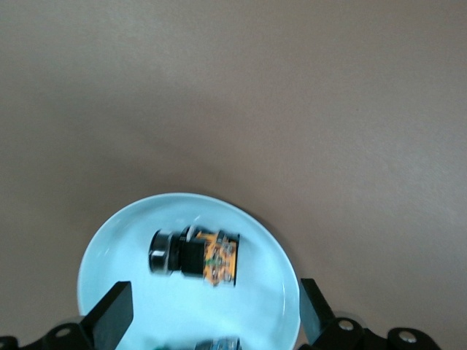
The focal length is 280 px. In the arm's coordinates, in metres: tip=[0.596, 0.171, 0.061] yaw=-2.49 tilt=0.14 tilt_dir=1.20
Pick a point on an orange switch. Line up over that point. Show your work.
Orange switch: pixel (196, 256)
Going straight down, the gripper lands at: (230, 249)
Error right in the image: about -0.025 m
Error up in the image: about -0.005 m
Image right, in the arm's axes = (cos(yaw), sin(yaw)) = (cos(-2.49), sin(-2.49)) = (-0.795, -0.606)
Image up, in the arm's axes = (-sin(yaw), cos(yaw)) = (0.606, -0.795)
Move = error right * image right + error up * image up = -0.025 * (-0.795, -0.606) + (-0.005) * (0.606, -0.795) = (0.017, 0.019) m
Target = tip + move = (0.596, 0.171) + (0.017, 0.019) = (0.613, 0.190) m
Length of the move = sqrt(0.017^2 + 0.019^2) = 0.025 m
Lined up before moving (within 0.02 m)? 0.025 >= 0.02, so no
